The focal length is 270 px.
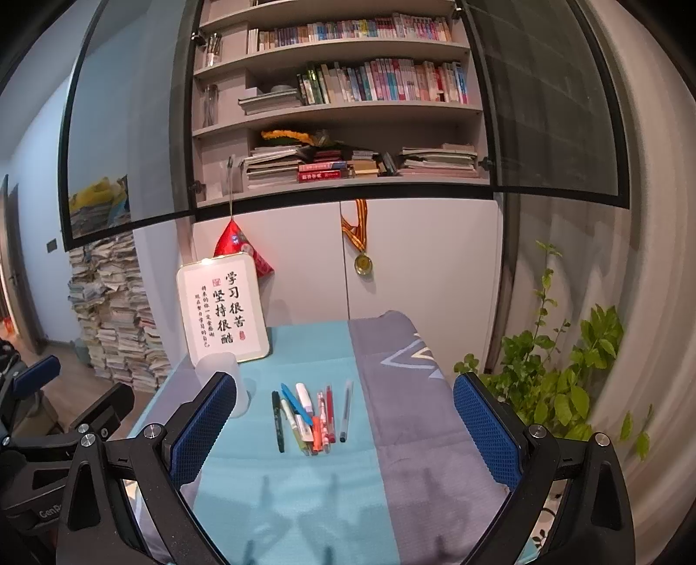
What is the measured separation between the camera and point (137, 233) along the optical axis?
0.741 meters

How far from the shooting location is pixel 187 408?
3.04 inches

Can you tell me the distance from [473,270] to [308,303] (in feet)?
1.864

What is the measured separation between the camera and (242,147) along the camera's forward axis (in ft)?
2.565

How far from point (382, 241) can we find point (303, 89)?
65.0cm

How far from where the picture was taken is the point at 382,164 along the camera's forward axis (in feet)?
2.906

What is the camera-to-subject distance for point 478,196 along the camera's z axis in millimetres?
764

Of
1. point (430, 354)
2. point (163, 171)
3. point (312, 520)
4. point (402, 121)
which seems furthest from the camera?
point (402, 121)

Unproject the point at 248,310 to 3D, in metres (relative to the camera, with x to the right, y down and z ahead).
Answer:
(-0.217, 0.029, 0.568)

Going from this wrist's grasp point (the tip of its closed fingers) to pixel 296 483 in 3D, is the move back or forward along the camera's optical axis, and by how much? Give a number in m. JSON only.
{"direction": "forward", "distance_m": 0.151}

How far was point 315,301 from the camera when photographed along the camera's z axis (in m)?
0.885

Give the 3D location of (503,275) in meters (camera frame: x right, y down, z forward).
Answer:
(0.558, -0.077, 0.834)

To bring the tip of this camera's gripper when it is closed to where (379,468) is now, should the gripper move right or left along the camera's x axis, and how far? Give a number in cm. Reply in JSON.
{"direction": "right", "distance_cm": 4.3}

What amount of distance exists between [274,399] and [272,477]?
164mm

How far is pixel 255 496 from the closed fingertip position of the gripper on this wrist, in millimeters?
276

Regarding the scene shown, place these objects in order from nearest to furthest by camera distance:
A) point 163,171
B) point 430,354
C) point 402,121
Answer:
point 430,354 < point 163,171 < point 402,121

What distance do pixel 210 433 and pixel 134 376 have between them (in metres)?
1.598

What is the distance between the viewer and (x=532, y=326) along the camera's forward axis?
0.771 m

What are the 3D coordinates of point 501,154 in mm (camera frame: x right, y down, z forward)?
(508, -465, 676)

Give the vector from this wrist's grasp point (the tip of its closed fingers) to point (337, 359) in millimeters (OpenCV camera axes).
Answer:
(-18, 95, 422)

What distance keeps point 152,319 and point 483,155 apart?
148.4cm

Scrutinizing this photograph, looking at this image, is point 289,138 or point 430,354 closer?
point 430,354

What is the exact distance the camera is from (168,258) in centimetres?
77.3

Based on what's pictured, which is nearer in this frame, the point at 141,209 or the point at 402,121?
the point at 141,209

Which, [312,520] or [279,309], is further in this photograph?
[279,309]

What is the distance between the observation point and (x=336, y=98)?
0.768 meters

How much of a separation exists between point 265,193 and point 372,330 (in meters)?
0.534
